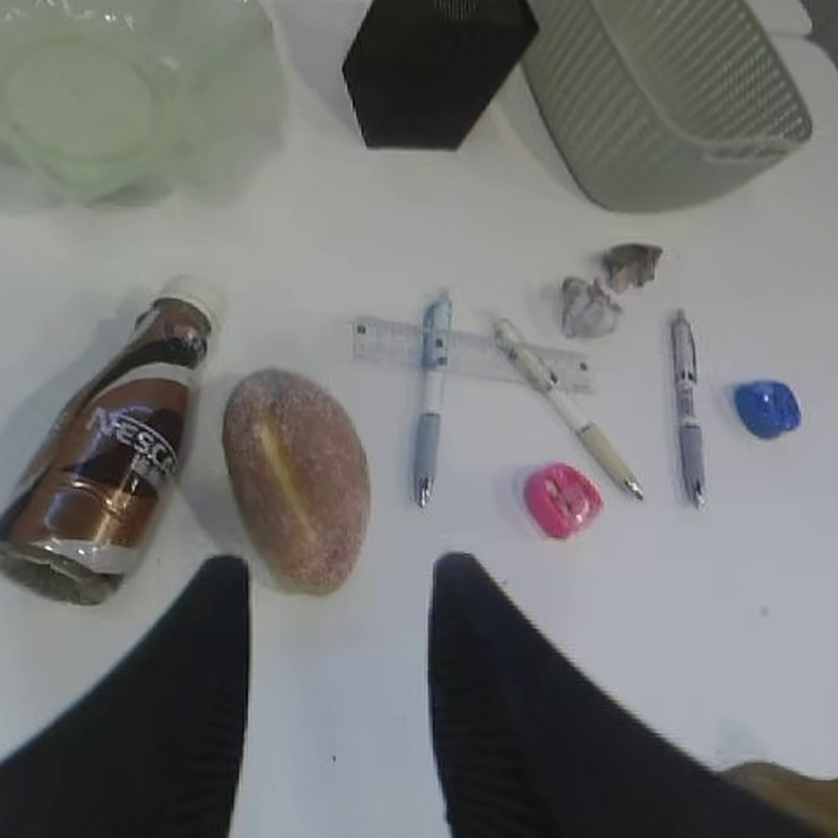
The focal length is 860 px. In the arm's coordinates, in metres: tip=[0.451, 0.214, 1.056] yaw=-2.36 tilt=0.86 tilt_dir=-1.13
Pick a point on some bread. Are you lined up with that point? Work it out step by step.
Bread: at (294, 477)
Going straight down, the gripper lands at: (84, 730)
Gap right in the picture ≈ 0.072 m
Gap up in the picture ≈ 0.104 m
Picture right, in the arm's axes = (cos(yaw), sin(yaw)) = (cos(-2.36), sin(-2.36)) = (-0.710, -0.704)
Picture up, in the arm's axes = (-sin(yaw), cos(yaw)) = (0.704, -0.710)
Move = gap right * picture right + gap up * picture up = 0.072 * (-0.710, -0.704) + 0.104 * (0.704, -0.710) = (0.022, -0.125) m
Target = tip + move = (0.451, 0.214) + (0.022, -0.125) = (0.473, 0.089) m
Distance to move = sqrt(0.022^2 + (-0.125)^2) = 0.127 m
Lined up (within 0.02 m)? 0.127 >= 0.02, so no
